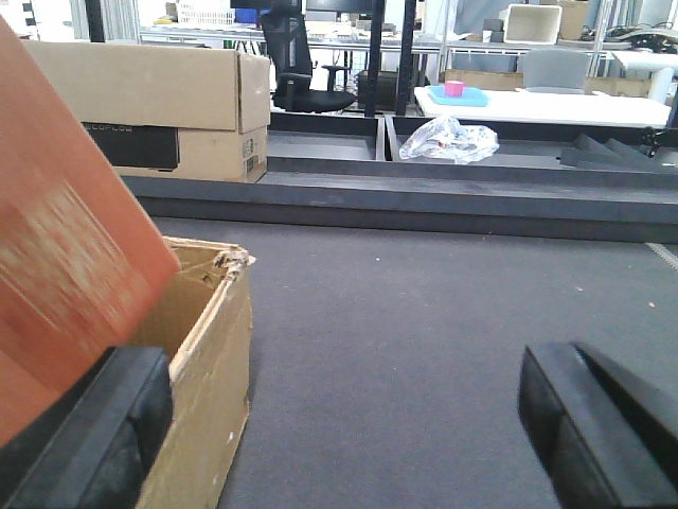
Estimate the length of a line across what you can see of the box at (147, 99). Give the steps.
Real size ≈ 21.9 cm
Edge pixels: (143, 174), (150, 46)
Apparent size = √((150 - 143)² + (174 - 46)²) = 128 px
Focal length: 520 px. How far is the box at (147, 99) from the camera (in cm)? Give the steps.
Distance = focal length × real size / apparent size = 520 × 21.9 / 128 = 89.0 cm
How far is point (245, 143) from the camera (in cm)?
95.5
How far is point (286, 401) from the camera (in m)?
0.558
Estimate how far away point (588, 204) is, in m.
0.903
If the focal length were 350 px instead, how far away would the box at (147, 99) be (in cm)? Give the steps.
Distance = focal length × real size / apparent size = 350 × 21.9 / 128 = 59.9 cm
